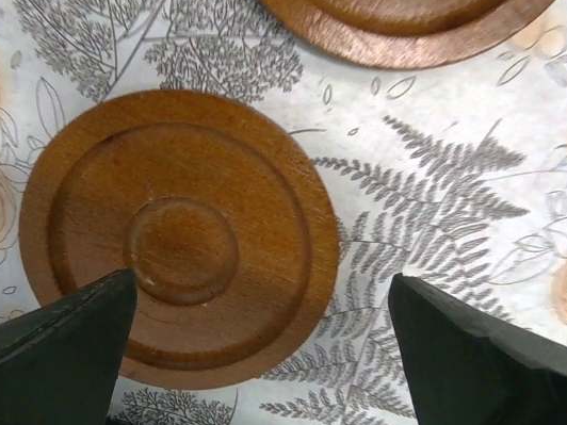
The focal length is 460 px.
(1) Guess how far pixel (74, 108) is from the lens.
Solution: Approximately 15.1 cm.
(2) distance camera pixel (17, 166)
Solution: Approximately 15.7 cm.
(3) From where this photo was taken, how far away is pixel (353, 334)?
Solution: Approximately 17.6 cm.
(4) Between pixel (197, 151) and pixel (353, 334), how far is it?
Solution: Approximately 9.1 cm.
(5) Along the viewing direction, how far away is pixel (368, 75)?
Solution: Approximately 14.9 cm.
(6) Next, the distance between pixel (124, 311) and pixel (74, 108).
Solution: Approximately 7.0 cm.
